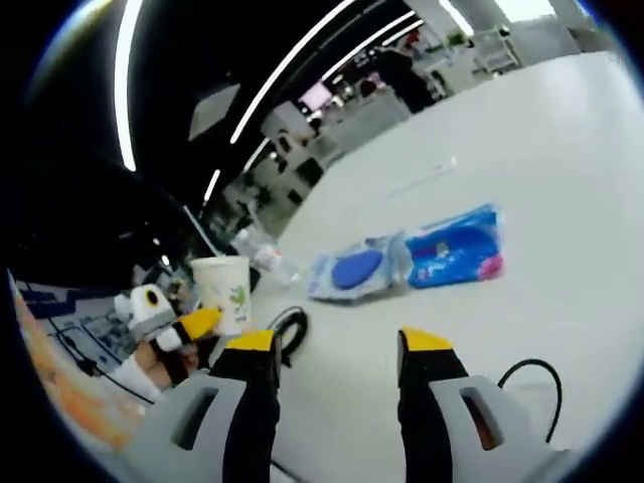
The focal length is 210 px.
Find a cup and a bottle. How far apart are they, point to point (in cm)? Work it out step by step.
Cup: at (222, 277), depth ≈ 18.7 cm
Bottle: at (252, 242), depth ≈ 47.4 cm
Offset in the image plane ≈ 8.6 cm
Depth offset = 47.4 - 18.7 = 28.7 cm
Total distance = sqrt(offset in the image plane^2 + depth offset^2) = sqrt(8.6^2 + 28.7^2) = 30.0 cm
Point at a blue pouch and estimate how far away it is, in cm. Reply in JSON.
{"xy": [455, 251], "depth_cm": 23.5}
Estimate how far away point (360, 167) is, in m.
0.786
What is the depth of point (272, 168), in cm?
427.3
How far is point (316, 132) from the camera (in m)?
2.857
